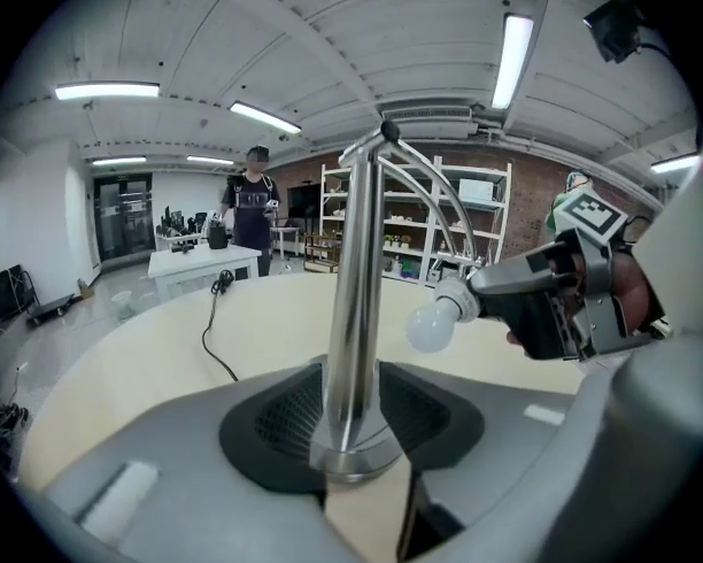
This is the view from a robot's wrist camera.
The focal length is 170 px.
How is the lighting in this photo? The room is brightly and evenly lit by white ceiling lights.
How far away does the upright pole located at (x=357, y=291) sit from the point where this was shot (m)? It's 0.10 m away.
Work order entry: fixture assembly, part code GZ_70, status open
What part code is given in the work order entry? GZ_70
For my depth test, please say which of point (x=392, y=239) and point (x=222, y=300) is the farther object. I think point (x=392, y=239).
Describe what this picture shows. A wide-angle view of a workshop-like room shows a shiny metal stand with a light bulb held near it over a pale round table, with people and shelves in the background.
